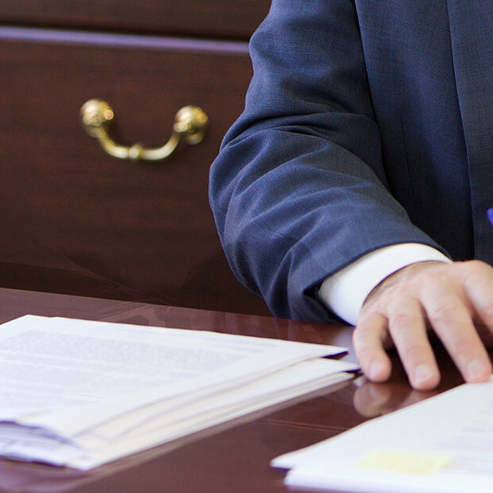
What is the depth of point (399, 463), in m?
2.12
